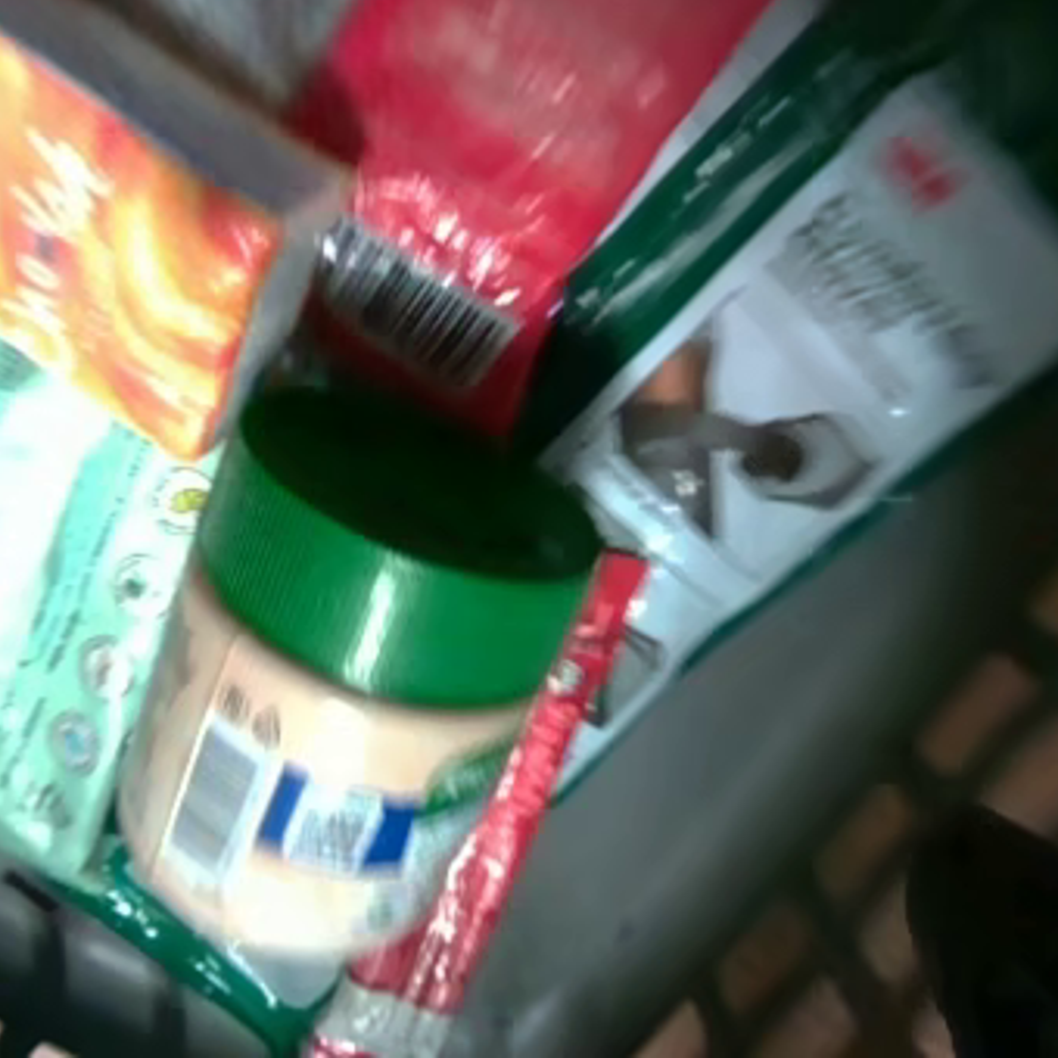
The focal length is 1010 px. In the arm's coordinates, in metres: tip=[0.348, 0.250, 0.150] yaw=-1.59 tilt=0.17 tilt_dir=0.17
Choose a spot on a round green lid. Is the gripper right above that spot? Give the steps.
Round green lid: at (396, 546)
Going straight down, the gripper lands at: (426, 632)
Error right in the picture ≈ -0.004 m
Error up in the picture ≈ 0.013 m
Picture right, in the arm's axes = (cos(yaw), sin(yaw)) = (cos(-1.59), sin(-1.59)) = (-0.019, -1.000)
Picture up, in the arm's axes = (-sin(yaw), cos(yaw)) = (1.000, -0.019)
Move = error right × picture right + error up × picture up = -0.004 × (-0.019, -1.000) + 0.013 × (1.000, -0.019) = (0.013, 0.004) m
New position = tip + move = (0.348, 0.250) + (0.013, 0.004) = (0.361, 0.254) m
Length of the move = √(0.013² + 0.004²) = 0.014 m
Lined up (within 0.02 m)? 0.014 < 0.02, so yes
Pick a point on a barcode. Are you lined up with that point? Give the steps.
Barcode: at (430, 325)
Going straight down, the gripper lands at: (426, 632)
Error right in the picture ≈ -0.001 m
Error up in the picture ≈ 0.038 m
Picture right, in the arm's axes = (cos(yaw), sin(yaw)) = (cos(-1.59), sin(-1.59)) = (-0.019, -1.000)
Picture up, in the arm's axes = (-sin(yaw), cos(yaw)) = (1.000, -0.019)
Move = error right × picture right + error up × picture up = -0.001 × (-0.019, -1.000) + 0.038 × (1.000, -0.019) = (0.038, 0.000) m
New position = tip + move = (0.348, 0.250) + (0.038, 0.000) = (0.386, 0.250) m
Length of the move = √(0.038² + 0.000²) = 0.038 m
Lined up (within 0.02 m)? 0.038 ≥ 0.02, so no
